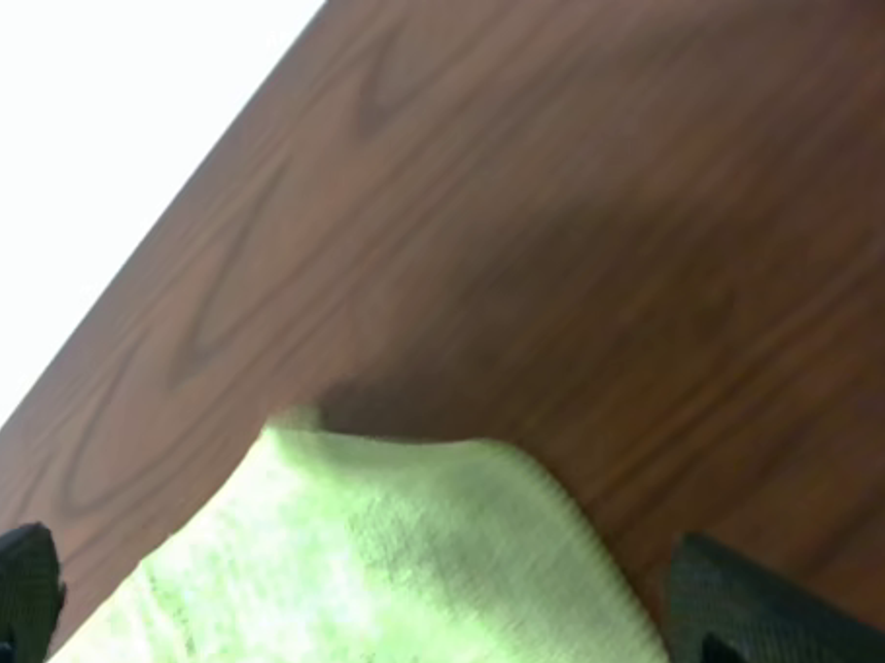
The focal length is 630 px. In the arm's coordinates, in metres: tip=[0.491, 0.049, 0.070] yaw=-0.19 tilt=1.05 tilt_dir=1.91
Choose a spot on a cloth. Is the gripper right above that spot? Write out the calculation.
Cloth: pixel (380, 566)
Where the gripper would land: (572, 597)
Offset right in the picture ≈ -0.052 m
Offset up in the picture ≈ 0.008 m
Picture right, in the arm's axes = (cos(yaw), sin(yaw)) = (cos(-0.19), sin(-0.19)) = (0.982, -0.189)
Picture up, in the arm's axes = (-sin(yaw), cos(yaw)) = (0.189, 0.982)
Move = offset right × picture right + offset up × picture up = -0.052 × (0.982, -0.189) + 0.008 × (0.189, 0.982) = (-0.050, 0.018) m
Goal = tip + move = (0.491, 0.049) + (-0.050, 0.018) = (0.441, 0.067) m
Length of the move = √((-0.050)² + 0.018²) = 0.053 m
Lined up (within 0.02 m)? 0.053 ≥ 0.02, so no
